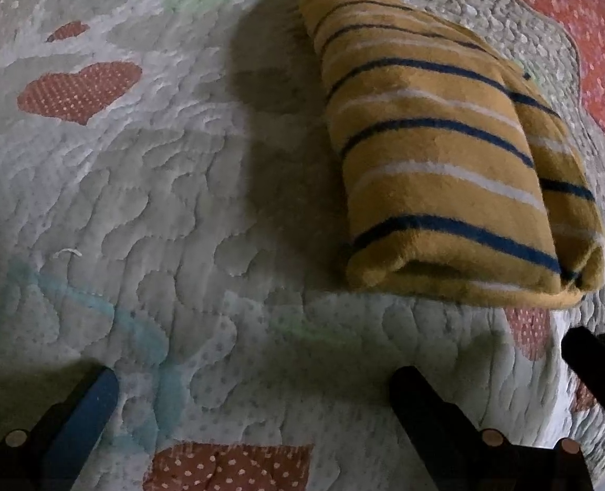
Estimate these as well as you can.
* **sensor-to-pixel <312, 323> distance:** 10.7 centimeters.
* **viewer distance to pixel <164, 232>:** 11.1 centimeters.
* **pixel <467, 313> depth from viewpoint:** 12.3 centimeters.
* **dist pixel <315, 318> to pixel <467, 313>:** 6.8 centimeters.
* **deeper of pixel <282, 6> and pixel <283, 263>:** Pixel <282, 6>.
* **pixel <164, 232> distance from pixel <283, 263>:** 4.5 centimeters.
